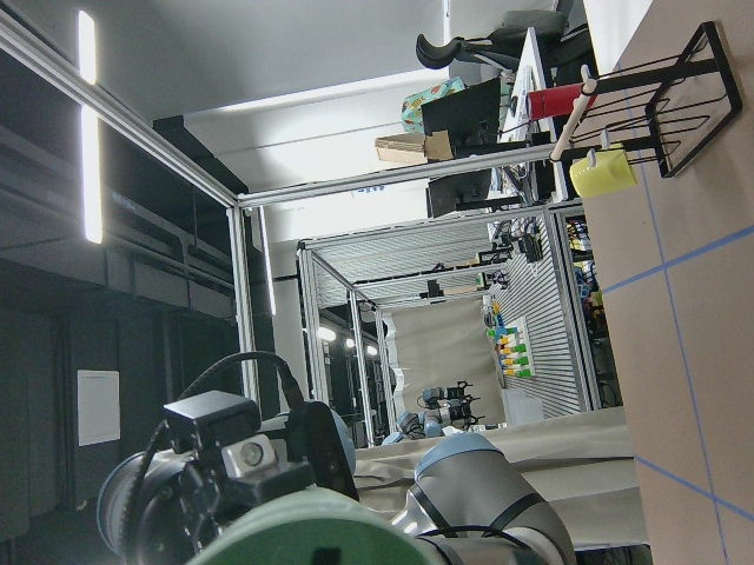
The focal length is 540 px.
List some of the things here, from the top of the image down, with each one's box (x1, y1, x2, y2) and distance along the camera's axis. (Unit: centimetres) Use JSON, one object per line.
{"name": "black metal rack", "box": [551, 22, 742, 178], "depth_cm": 84.4}
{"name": "black computer monitor", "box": [422, 78, 501, 149], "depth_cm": 219.3}
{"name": "red mug", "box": [527, 84, 596, 120], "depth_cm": 126.2}
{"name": "yellow mug", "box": [569, 148, 637, 198], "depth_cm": 82.1}

